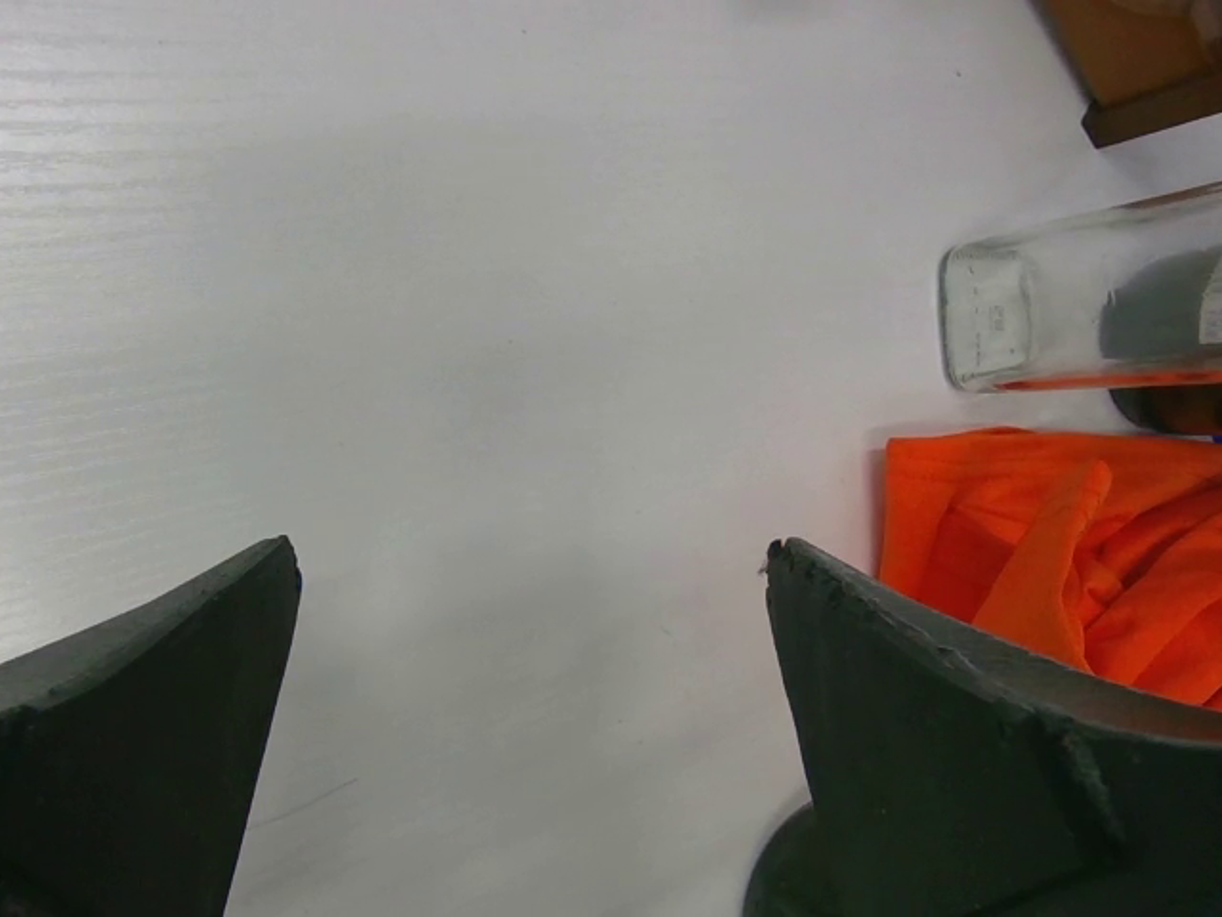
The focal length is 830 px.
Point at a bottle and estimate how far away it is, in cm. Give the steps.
Position in the image: (1180, 287)
Opposite edges: (1143, 201), (1154, 384)
Size in the image = √((1154 − 1143)² + (384 − 201)²) = 183 px
Actual size ≈ 5.5 cm
Distance = focal length × actual size / size in the image = 830 × 5.5 / 183 = 24.9 cm
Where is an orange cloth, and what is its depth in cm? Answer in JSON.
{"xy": [1135, 553], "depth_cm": 30.0}
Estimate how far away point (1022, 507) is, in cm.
30.0
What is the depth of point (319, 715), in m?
0.199
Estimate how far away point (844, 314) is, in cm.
27.2
